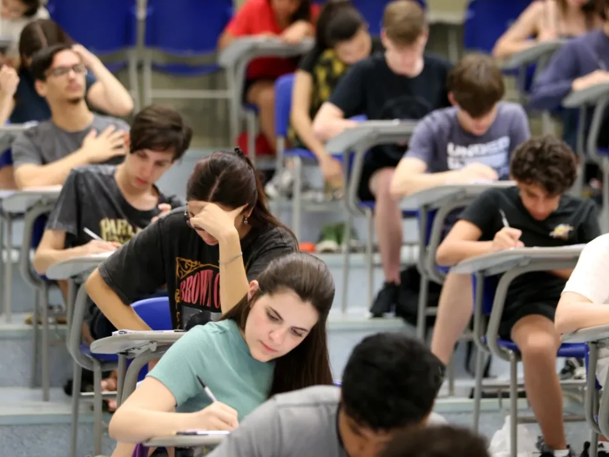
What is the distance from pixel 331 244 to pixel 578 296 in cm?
417

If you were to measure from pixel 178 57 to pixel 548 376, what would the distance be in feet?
22.9

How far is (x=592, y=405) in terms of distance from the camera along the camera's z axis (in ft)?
16.4

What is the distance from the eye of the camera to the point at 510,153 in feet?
25.8

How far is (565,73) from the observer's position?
968 centimetres

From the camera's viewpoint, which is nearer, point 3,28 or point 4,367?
point 4,367

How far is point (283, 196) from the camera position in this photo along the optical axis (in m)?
10.1

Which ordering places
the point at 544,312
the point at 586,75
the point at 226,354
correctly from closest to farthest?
the point at 226,354 < the point at 544,312 < the point at 586,75

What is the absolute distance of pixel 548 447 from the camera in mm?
5930

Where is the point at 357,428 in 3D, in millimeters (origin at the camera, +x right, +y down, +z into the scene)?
(73, 277, 3080)

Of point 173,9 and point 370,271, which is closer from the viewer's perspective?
point 370,271

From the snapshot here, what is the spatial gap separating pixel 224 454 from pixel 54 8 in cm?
790

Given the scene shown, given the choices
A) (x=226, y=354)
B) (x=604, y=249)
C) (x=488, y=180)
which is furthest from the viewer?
(x=488, y=180)

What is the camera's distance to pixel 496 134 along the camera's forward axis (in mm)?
7813

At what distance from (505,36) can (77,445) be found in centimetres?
537

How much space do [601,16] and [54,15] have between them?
2664 mm

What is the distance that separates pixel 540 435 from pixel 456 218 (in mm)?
1381

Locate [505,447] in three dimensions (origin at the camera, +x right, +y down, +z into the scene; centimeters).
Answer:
(55, 59, 606)

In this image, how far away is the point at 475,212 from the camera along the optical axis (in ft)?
21.1

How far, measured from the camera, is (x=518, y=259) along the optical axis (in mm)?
5540

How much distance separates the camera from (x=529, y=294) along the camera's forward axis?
618 cm

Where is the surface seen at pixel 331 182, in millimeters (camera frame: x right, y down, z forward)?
(113, -195, 9492)

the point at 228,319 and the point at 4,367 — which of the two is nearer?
the point at 228,319
